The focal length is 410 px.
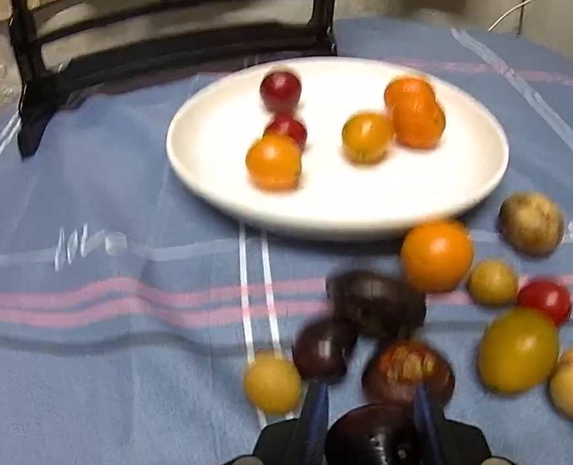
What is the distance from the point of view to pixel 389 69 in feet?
1.221

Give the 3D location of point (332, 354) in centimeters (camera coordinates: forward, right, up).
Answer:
(17.1, 1.9, -5.3)

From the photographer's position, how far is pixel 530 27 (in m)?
0.966

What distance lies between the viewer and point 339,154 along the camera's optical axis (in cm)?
30.7

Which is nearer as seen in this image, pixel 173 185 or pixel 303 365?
pixel 303 365

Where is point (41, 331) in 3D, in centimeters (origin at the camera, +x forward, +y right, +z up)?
(20.5, -14.8, -5.1)

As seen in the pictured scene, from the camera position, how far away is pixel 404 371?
0.161 meters

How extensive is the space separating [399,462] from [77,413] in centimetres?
16.1

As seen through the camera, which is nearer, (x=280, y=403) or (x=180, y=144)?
(x=280, y=403)

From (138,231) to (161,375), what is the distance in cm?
11.3

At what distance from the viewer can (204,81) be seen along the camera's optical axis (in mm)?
430

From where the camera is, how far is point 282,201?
0.268 m

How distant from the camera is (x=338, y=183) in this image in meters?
0.281

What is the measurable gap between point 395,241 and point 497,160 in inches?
4.02

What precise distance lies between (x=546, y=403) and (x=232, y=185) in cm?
23.5

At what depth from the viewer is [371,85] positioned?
373 mm

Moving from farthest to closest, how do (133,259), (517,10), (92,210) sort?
(517,10)
(92,210)
(133,259)

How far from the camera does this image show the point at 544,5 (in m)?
0.914

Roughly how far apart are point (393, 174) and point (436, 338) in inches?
5.33

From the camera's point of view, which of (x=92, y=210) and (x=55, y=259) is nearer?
(x=55, y=259)

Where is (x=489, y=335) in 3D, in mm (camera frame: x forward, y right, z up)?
(164, 92, -46)

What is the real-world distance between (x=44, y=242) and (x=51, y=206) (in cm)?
4.4

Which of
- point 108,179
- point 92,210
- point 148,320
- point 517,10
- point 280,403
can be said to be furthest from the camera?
point 517,10
